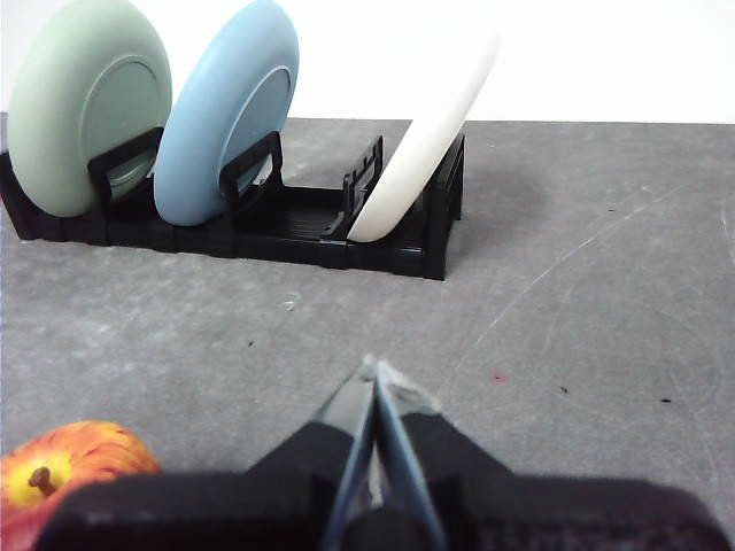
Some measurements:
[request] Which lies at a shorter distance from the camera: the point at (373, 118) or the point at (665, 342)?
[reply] The point at (665, 342)
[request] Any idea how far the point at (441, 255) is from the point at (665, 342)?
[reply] About 15.6 centimetres
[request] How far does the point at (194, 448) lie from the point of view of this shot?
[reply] About 27.2 centimetres
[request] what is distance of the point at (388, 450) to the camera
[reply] About 10.4 centimetres
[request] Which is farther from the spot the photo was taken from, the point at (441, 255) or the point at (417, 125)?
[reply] The point at (441, 255)
